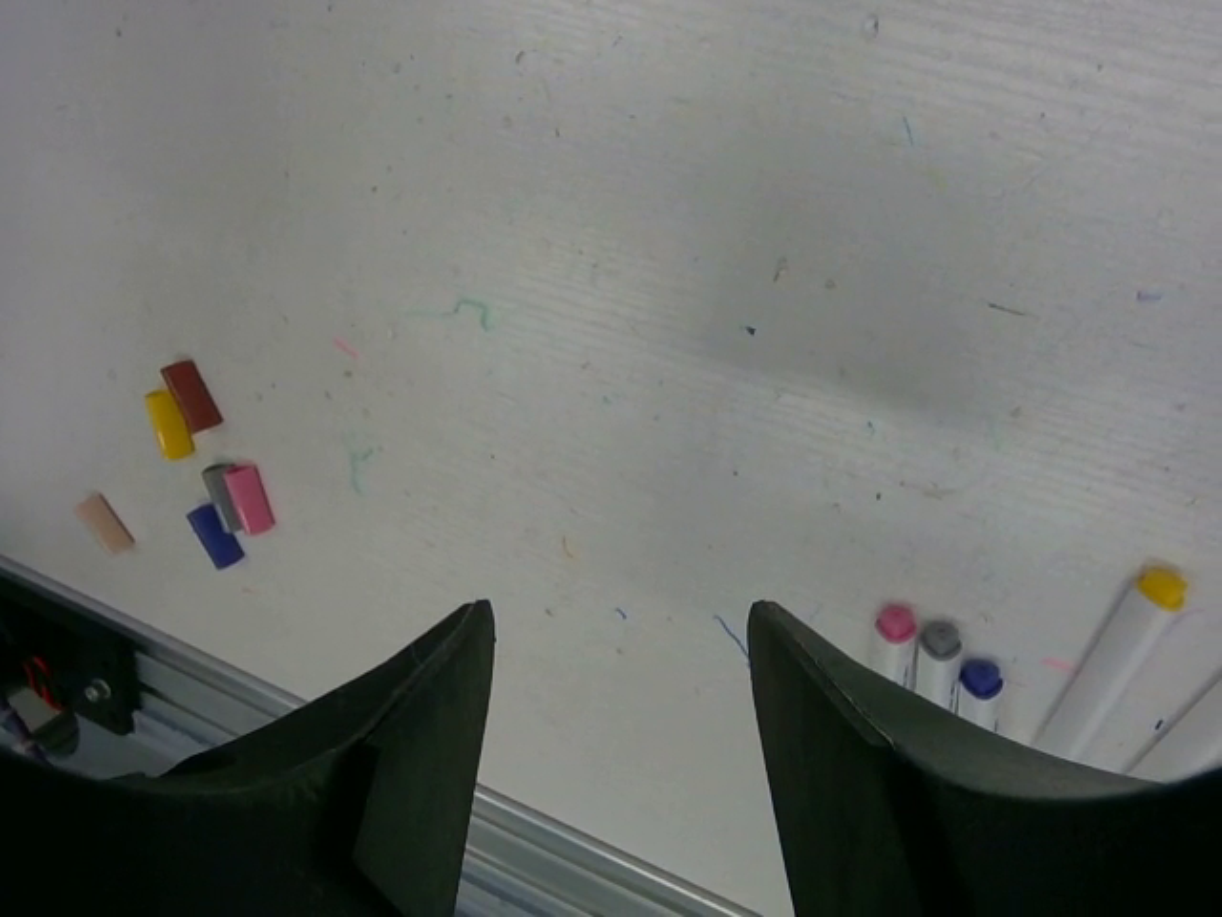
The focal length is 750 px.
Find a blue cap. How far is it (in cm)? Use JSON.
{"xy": [218, 543], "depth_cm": 34.7}
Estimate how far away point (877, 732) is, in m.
0.084
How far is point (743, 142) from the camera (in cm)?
21.3
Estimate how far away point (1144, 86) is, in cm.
17.7
